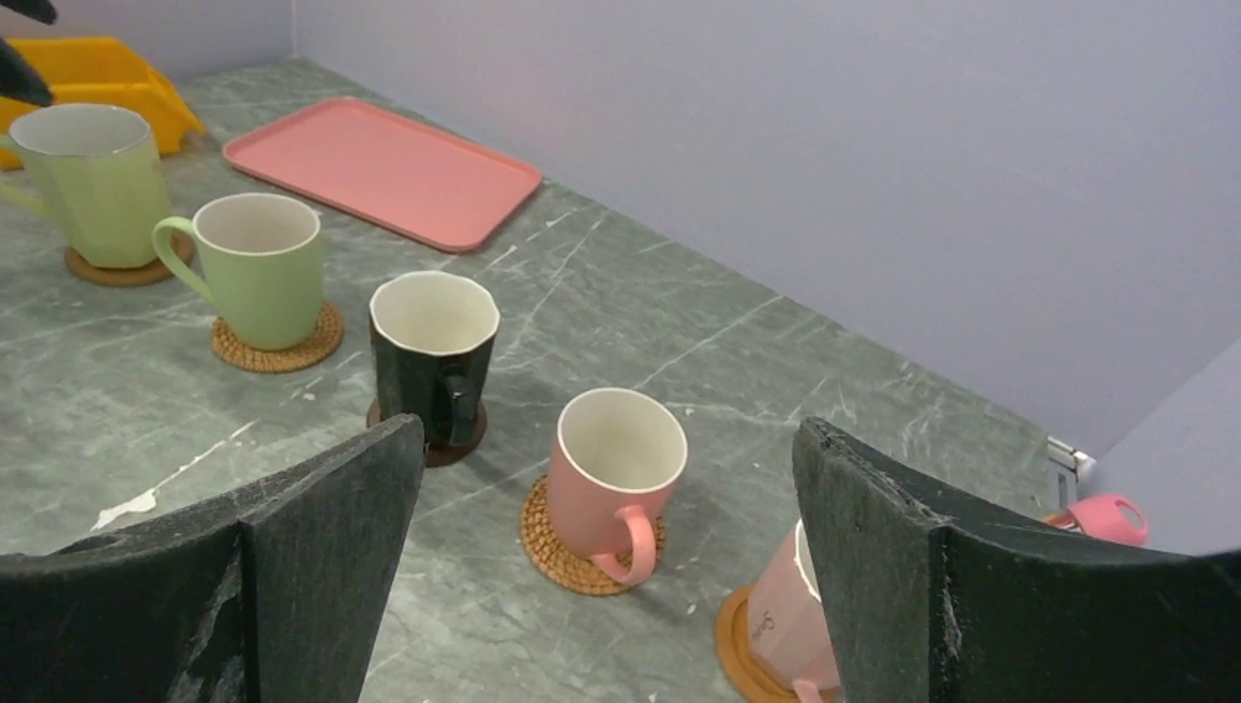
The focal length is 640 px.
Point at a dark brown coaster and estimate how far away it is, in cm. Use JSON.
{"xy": [106, 277], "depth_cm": 52.1}
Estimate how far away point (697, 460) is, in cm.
54.0
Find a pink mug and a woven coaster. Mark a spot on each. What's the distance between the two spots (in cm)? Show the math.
Pink mug: pixel (622, 447), depth ≈ 44.2 cm
Woven coaster: pixel (571, 570), depth ≈ 43.2 cm
Difference across the image ≈ 9.0 cm
Depth difference = 44.2 − 43.2 = 1.0 cm
Total distance = √(difference across the image² + depth difference²) = √(9.0² + 1.0²) = 9.1 cm
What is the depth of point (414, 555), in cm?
41.9
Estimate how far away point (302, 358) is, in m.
0.510
